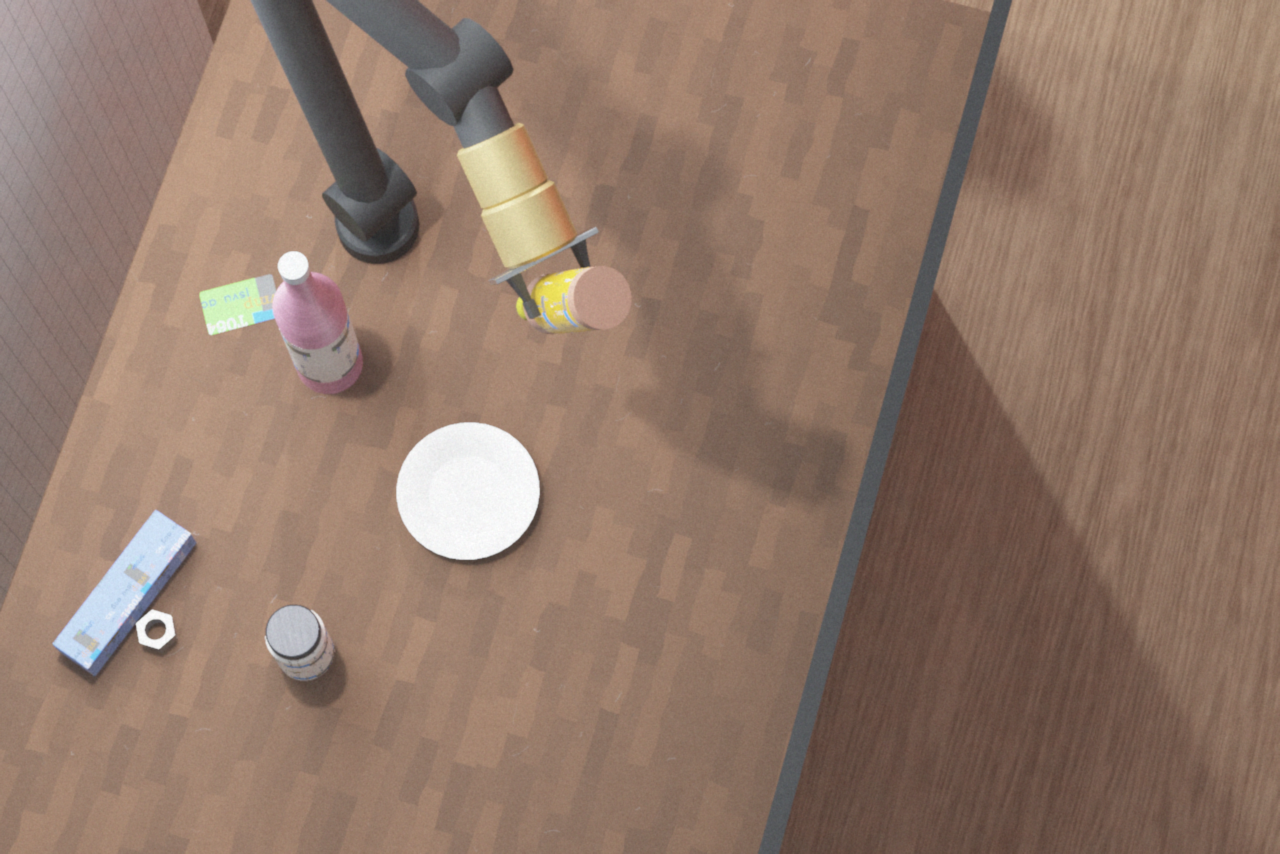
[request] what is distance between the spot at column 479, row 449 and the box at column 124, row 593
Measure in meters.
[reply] 0.42 metres
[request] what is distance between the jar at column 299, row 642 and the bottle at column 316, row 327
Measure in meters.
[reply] 0.34 metres
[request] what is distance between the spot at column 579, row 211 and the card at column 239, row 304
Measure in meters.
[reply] 0.41 metres
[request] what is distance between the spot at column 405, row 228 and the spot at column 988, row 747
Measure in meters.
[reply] 1.30 metres
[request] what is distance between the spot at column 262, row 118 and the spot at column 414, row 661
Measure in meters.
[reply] 0.68 metres
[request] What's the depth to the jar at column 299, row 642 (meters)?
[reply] 2.72 metres
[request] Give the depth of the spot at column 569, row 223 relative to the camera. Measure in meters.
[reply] 2.54 metres
